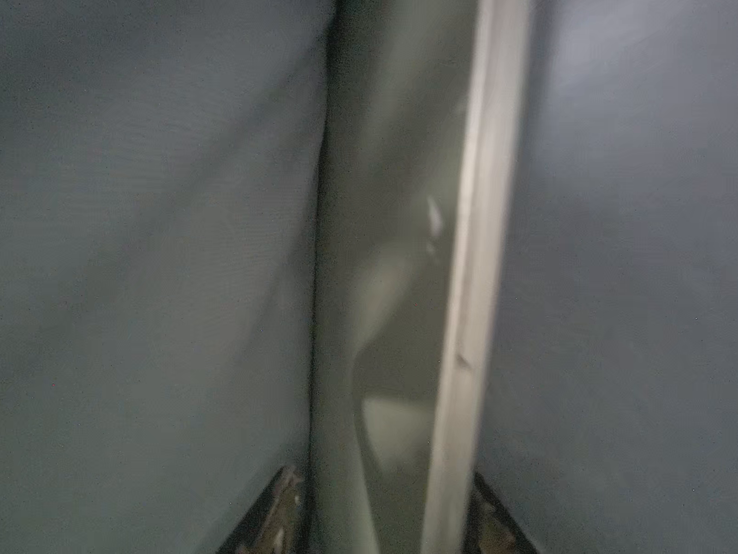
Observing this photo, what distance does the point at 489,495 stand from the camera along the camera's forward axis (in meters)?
0.065

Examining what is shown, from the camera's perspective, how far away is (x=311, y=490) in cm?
10.3

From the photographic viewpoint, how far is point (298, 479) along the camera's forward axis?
8.4 centimetres

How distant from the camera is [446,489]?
0.067 meters

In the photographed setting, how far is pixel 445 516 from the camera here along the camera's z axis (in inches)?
2.62

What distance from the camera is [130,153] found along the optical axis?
6.3cm

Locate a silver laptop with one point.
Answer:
(476, 240)
